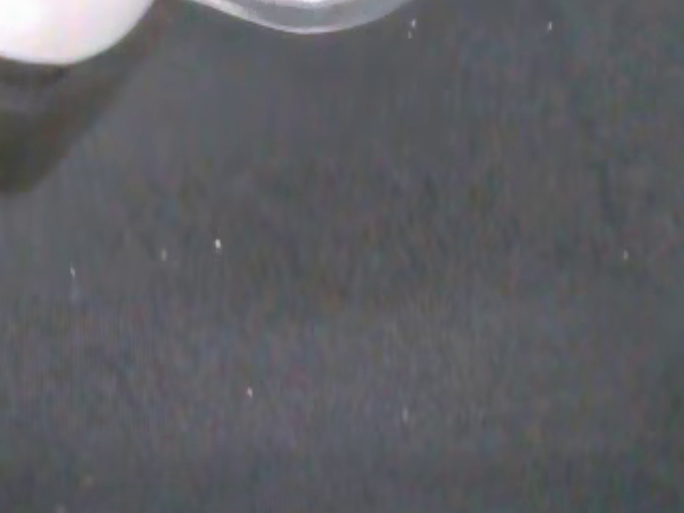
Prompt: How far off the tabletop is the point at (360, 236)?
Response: Approximately 0.0 cm

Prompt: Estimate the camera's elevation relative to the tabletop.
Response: Approximately 16.7 cm

